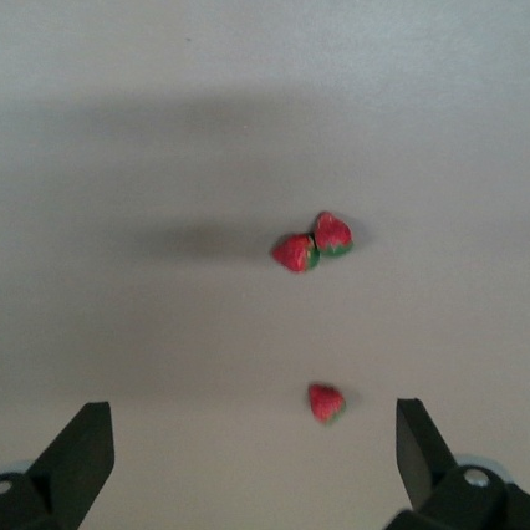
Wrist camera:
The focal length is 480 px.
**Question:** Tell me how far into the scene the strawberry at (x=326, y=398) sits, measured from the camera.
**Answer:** 44.4 centimetres

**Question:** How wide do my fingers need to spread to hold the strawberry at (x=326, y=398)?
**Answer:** 3.2 centimetres

